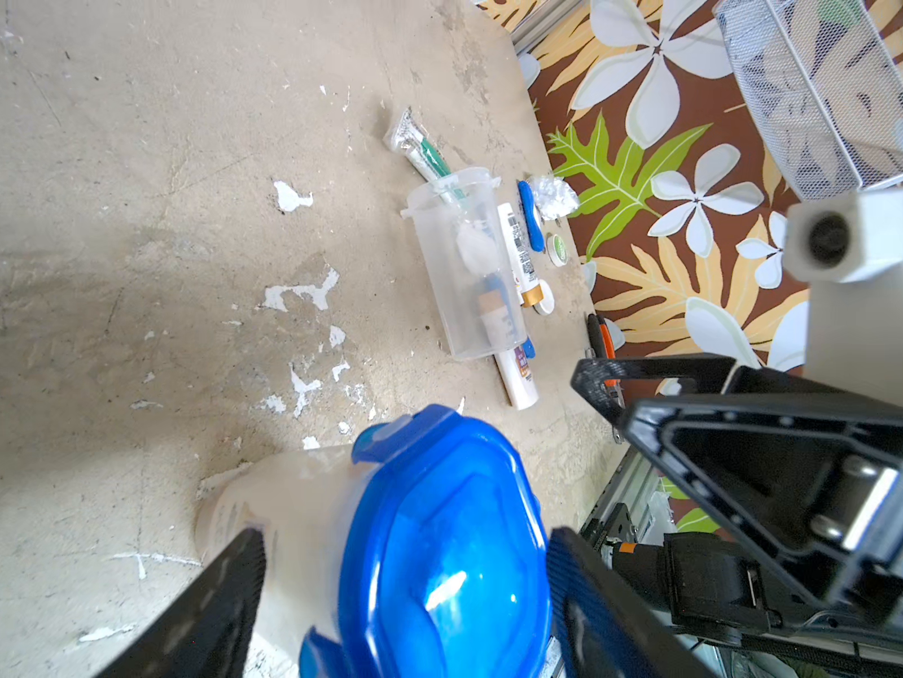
> Distance and direction, both horizontal and vertical, from the gripper's aim to the lid at [442, 575]?
right: 0.008 m, down: 0.009 m
